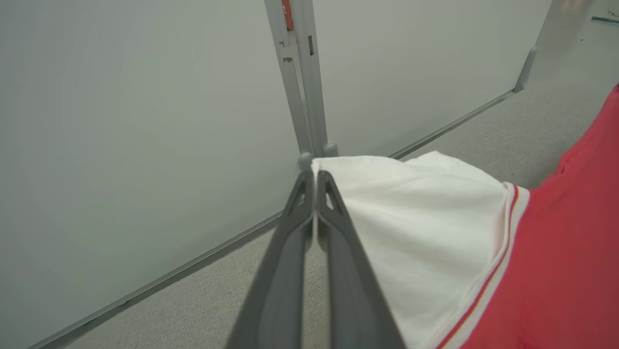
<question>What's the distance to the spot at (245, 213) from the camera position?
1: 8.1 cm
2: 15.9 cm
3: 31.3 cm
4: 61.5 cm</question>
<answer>4</answer>
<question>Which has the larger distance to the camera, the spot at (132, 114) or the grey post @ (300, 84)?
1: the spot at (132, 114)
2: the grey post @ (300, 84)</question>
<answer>2</answer>
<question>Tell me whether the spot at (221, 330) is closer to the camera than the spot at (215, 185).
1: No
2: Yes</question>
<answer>2</answer>
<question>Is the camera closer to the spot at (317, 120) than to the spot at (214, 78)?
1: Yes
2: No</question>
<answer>2</answer>
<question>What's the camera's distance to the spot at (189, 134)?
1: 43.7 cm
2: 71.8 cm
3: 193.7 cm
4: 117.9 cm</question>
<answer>1</answer>
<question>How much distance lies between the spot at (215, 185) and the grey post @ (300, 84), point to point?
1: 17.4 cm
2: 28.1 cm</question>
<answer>2</answer>
